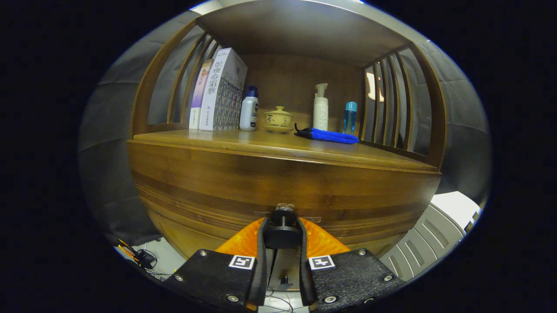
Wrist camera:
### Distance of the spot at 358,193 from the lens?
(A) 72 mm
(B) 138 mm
B

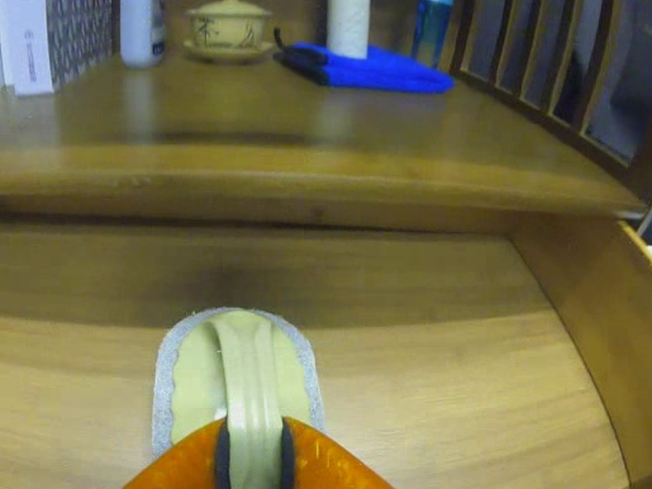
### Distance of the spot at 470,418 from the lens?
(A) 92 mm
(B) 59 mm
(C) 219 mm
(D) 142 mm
C

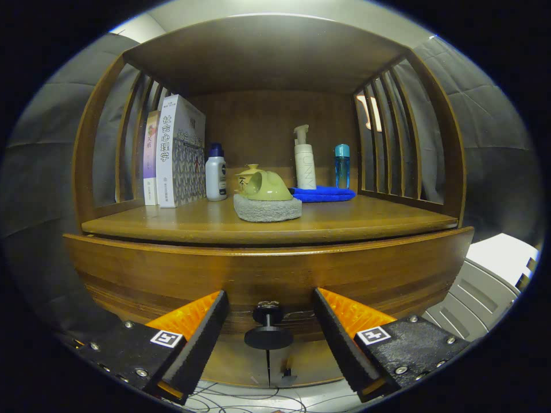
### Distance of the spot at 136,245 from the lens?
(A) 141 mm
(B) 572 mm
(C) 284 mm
A

